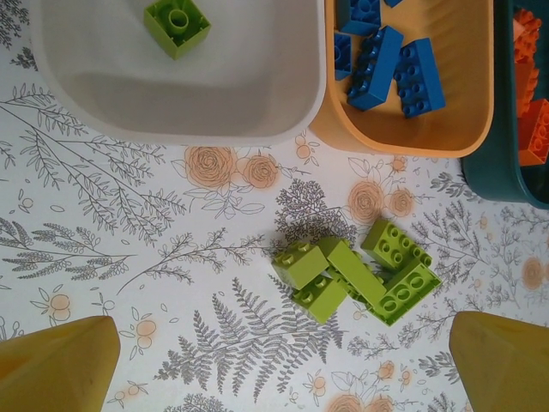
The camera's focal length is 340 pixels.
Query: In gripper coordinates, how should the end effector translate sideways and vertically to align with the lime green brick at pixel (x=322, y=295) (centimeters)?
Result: It's 3.3 centimeters right and 10.1 centimeters down in the gripper's frame.
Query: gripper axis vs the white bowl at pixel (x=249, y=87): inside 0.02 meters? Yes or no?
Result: no
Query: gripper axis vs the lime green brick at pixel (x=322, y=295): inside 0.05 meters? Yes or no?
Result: no
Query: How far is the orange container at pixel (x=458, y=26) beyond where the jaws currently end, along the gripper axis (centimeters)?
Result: Approximately 28.0 centimeters.
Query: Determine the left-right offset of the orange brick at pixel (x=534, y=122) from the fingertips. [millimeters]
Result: I'd say 267 millimeters right.
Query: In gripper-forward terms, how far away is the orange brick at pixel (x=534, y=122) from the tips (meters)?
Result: 0.282 meters from the fingertips.
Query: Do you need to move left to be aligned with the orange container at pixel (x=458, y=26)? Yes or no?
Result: no
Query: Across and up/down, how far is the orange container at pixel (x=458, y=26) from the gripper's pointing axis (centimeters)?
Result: Shift 16.5 centimeters right and 8.8 centimeters up.
